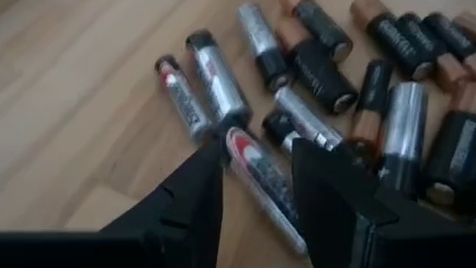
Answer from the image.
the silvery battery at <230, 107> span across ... 1.2cm
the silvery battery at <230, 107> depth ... 13.2cm
